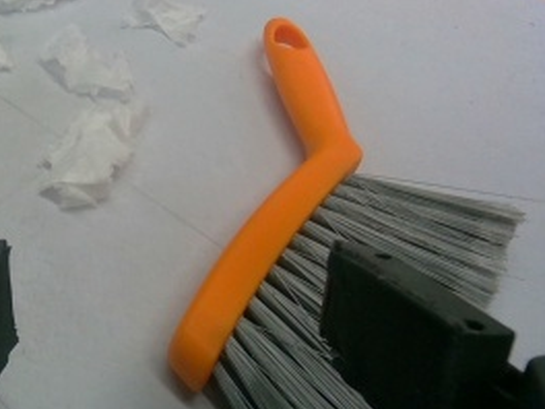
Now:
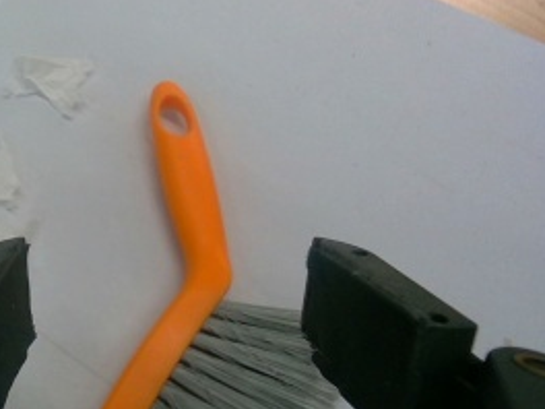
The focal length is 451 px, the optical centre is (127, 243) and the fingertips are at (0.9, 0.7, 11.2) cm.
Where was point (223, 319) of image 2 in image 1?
[355, 186]
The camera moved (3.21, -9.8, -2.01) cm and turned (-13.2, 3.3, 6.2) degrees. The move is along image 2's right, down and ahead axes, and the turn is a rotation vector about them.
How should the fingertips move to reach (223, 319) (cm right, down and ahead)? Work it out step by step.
In image 1: (355, 186)
Lens distortion: small
Corrected for the turn = (355, 186) rotated by (13.2, -3.3, -6.2) degrees = (323, 54)
Disparity in y = 54 - 319 = -265 px
Pixels from centre = 54 - 243 = -189 px
Depth = (focal length · move down - pixels from centre · move ahead) / disparity = (451 · (-9.8) - (-189) · (-2.01)) / (-265) = (-4419.8 - 379.89) / (-265) = -4799.69 / (-265) = 18.1 cm
Right of the camera = (x - centre x) · depth / focal length = (223 - 127) · 18.1 / 451 = 3.9 cm
Down from the camera = (y - centre y) · depth / focal length = (319 - 243) · 18.1 / 451 = 3.1 cm
Offset = (right, down, depth) - fingertips = (3.9, 3.1, 18.1) - (0.9, 0.7, 11.2) = (3.0, 2.4, 6.9) cm
Would closing now pinch that exact spot? no
